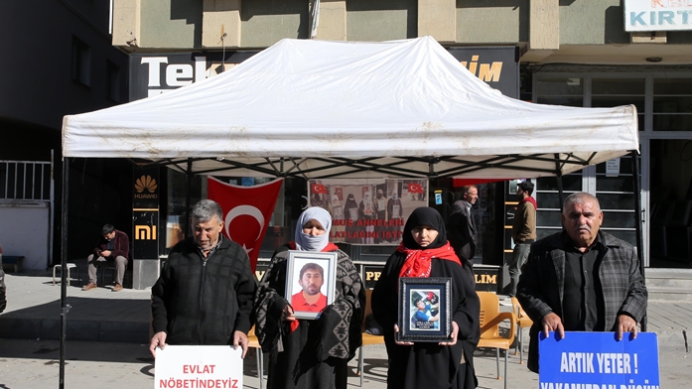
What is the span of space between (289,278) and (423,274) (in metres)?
0.80

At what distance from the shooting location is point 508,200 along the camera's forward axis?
1026 cm

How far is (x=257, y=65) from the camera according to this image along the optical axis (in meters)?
6.37

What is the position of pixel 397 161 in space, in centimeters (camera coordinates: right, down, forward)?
(52, -34, 644)

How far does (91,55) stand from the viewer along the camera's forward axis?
18.4 metres

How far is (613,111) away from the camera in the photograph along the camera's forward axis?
451cm

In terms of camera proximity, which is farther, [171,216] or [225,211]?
[171,216]

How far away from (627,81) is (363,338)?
8045mm

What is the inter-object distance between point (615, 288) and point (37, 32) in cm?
1550

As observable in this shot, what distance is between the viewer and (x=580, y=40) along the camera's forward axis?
9997mm

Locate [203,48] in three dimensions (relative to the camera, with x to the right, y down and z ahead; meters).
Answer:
(-2.38, -2.44, 10.54)

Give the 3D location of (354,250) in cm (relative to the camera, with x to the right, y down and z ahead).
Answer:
(14, 91, 1025)

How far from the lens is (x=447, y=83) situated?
5.79m

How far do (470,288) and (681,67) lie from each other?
9541 mm

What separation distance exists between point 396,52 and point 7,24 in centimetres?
1149

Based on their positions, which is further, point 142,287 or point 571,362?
point 142,287

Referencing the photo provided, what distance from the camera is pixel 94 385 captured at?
6.01m

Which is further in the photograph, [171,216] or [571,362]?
[171,216]

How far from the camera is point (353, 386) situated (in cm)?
611

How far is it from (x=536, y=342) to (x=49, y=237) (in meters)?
11.6

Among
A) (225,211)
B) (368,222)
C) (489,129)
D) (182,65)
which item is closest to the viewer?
(489,129)

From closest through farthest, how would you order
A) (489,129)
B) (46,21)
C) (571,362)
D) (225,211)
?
(571,362)
(489,129)
(225,211)
(46,21)

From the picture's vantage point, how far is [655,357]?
136 inches
